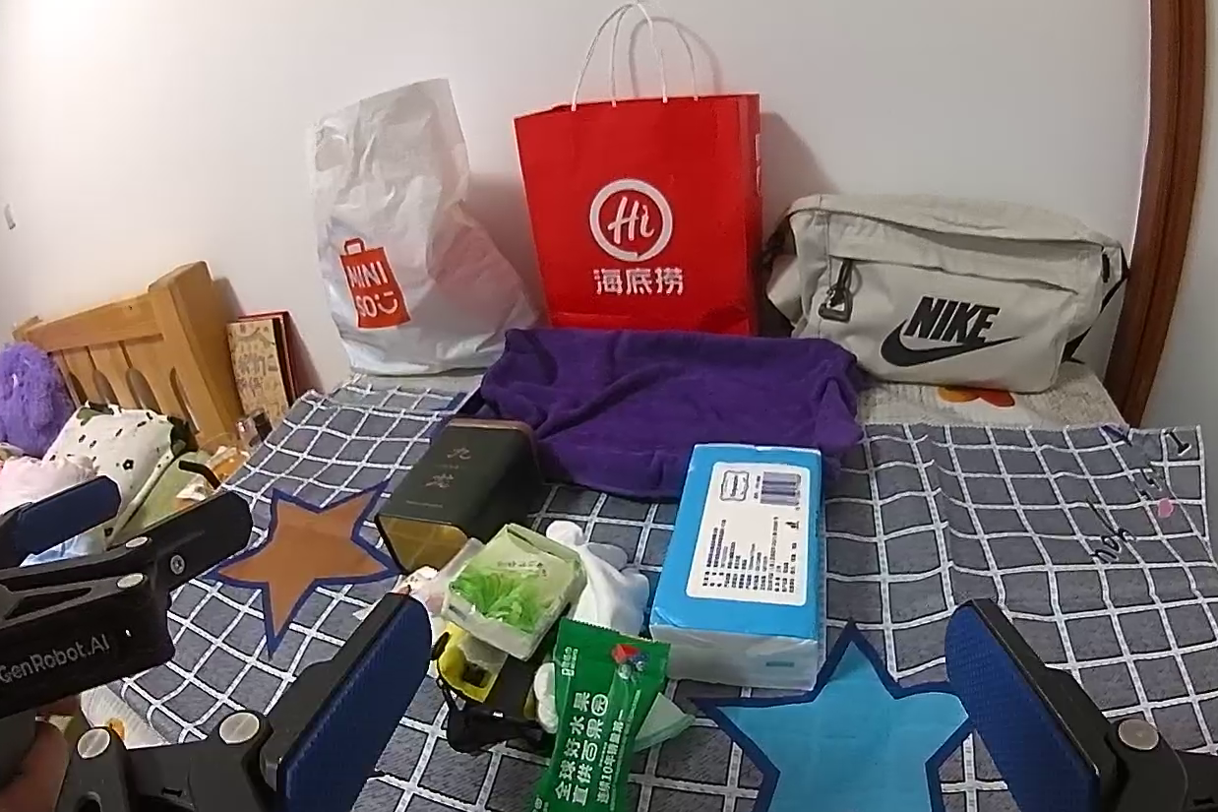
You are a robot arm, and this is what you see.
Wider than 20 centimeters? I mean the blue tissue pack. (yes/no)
No.

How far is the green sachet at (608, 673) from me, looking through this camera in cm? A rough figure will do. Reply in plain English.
It's 28 centimeters away.

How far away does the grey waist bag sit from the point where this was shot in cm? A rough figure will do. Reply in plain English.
Somewhere near 54 centimeters.

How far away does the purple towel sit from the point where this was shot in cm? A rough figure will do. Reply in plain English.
58 centimeters or so.

